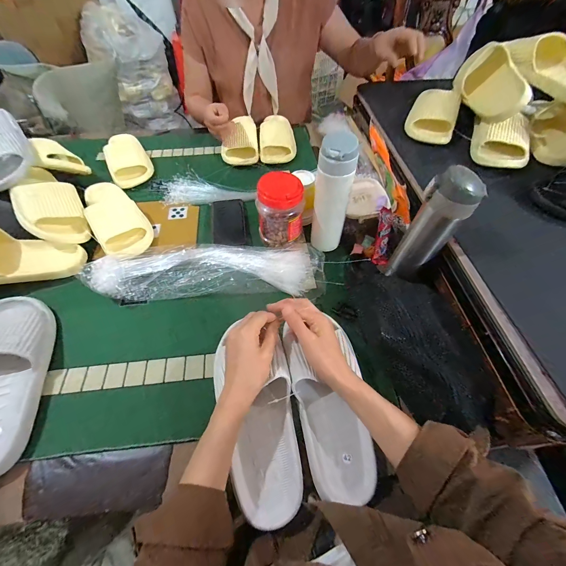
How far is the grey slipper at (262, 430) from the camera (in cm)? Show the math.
Edges: (240, 319), (267, 531)
Actual size across the line of sight ≈ 29.2 cm
Apparent size = sqrt((267 - 240)^2 + (531 - 319)^2) = 214 px
Focal length ≈ 270 px
Distance from the camera = focal length * actual size / apparent size = 270 * 29.2 / 214 = 36.8 cm
